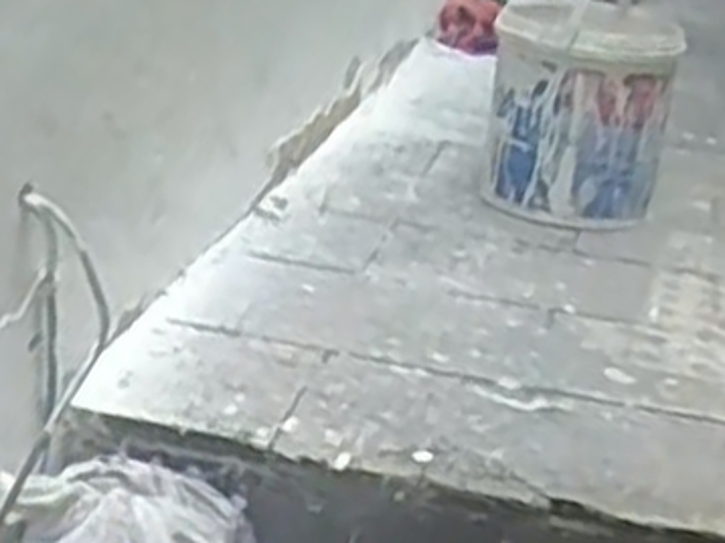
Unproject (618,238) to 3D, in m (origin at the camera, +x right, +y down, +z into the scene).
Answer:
(0.254, -0.033, 1.410)

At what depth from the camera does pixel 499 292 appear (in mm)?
1241

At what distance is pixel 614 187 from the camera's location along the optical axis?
1.422 meters

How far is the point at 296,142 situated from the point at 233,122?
22.7cm

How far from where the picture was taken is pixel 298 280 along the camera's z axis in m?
1.228

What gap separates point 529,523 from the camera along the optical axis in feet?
3.024

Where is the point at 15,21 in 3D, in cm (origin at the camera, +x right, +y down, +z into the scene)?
(-19.0, -13.7, 80.7)

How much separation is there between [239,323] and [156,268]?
92 mm

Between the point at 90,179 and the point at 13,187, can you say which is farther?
the point at 90,179

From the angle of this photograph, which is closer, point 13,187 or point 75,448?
point 13,187

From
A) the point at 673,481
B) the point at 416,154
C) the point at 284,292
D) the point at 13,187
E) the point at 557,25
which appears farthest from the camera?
the point at 416,154

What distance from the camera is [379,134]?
1704mm

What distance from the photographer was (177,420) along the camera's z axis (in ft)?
3.194

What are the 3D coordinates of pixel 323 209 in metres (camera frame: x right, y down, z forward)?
(-0.038, -0.061, 1.416)

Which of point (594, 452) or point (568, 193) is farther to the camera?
point (568, 193)

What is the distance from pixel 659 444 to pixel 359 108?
2.870ft

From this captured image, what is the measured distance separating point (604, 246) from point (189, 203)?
425 mm

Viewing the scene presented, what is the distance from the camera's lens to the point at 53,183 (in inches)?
35.81

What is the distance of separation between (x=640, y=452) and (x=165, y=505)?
322 millimetres

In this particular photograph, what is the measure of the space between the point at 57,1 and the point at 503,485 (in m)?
0.407

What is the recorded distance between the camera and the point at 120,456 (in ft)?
3.148

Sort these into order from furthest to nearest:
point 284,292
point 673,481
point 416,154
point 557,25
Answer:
1. point 416,154
2. point 557,25
3. point 284,292
4. point 673,481

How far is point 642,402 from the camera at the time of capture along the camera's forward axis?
3.476ft
